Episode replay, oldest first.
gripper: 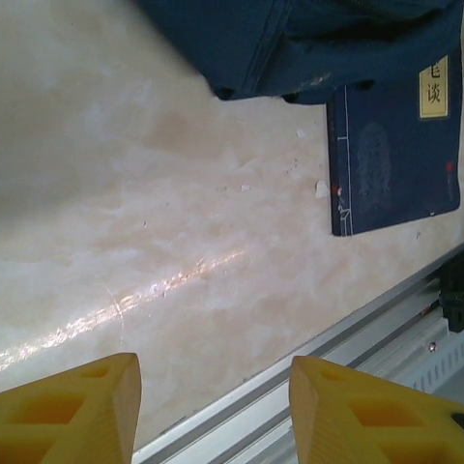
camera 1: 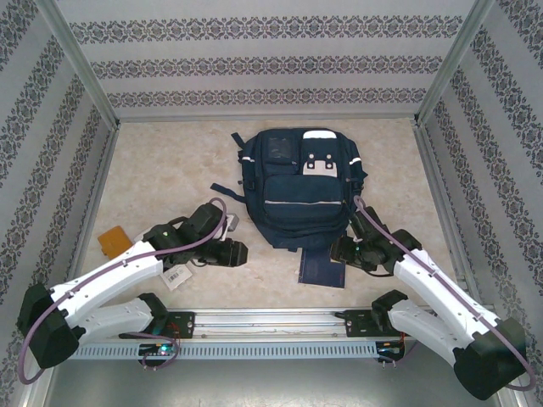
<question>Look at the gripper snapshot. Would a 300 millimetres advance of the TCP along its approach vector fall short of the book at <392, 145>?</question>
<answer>no</answer>
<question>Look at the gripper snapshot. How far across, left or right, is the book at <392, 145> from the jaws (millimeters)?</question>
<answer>right: 130</answer>
